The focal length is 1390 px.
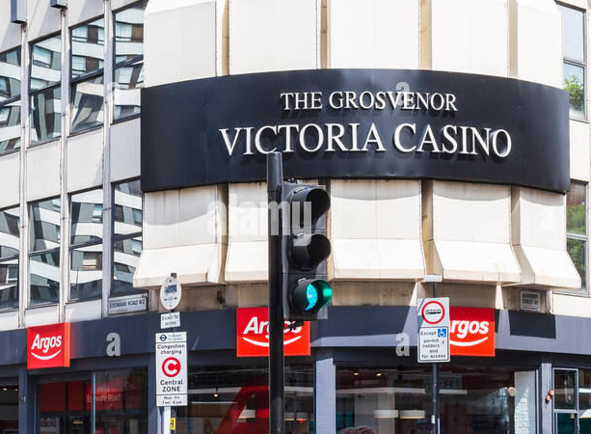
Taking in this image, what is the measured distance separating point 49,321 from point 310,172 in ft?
31.2

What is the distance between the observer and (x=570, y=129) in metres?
35.1

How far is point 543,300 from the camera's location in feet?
110

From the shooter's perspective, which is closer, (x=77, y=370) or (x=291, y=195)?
(x=291, y=195)

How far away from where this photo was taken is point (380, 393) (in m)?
31.9

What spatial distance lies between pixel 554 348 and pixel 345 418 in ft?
18.7

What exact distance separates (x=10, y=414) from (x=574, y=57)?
18.0 m

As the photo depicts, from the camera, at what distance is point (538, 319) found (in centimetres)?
3332

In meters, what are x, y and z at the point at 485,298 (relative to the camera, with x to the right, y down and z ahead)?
(4.42, 1.90, 32.33)

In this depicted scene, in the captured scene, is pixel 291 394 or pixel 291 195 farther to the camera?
pixel 291 394

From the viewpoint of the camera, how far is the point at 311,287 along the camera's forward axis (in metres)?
10.5

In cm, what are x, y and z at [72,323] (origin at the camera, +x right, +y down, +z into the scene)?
(-572, 273, 3541)

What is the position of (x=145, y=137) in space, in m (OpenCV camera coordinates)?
(-3.58, -1.89, 33.00)

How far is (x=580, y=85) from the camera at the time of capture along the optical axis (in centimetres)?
3594

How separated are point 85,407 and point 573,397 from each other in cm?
1248

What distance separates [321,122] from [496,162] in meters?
4.24

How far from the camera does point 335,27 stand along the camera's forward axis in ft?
104

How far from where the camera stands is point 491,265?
3159 cm

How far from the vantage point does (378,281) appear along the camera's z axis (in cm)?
3136

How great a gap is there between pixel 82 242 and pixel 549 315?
12.0 metres
